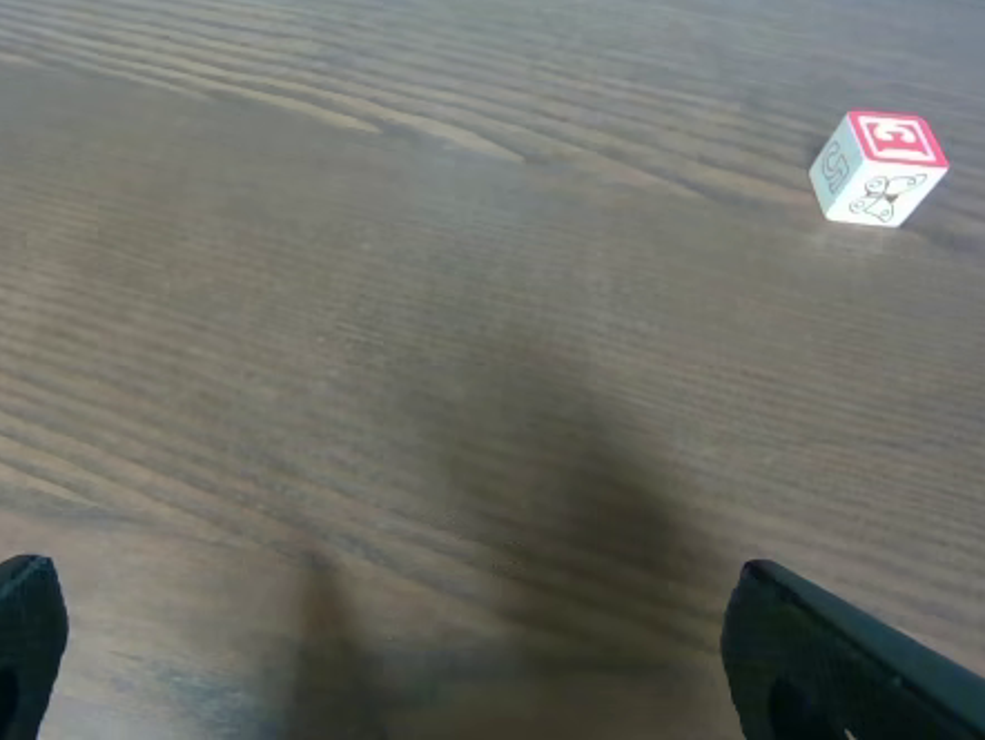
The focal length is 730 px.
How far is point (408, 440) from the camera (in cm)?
22.3
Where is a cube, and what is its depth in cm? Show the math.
Location: (881, 163)
Edge pixels: (834, 132), (917, 206)
Size in pixels = sqrt((917 - 834)^2 + (206 - 132)^2) = 111 px
Real size: about 4.1 cm
Depth = focal length * real size / size in pixels = 730 * 4.1 / 111 = 27.0 cm
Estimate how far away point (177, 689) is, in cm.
18.1
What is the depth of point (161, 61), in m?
0.327
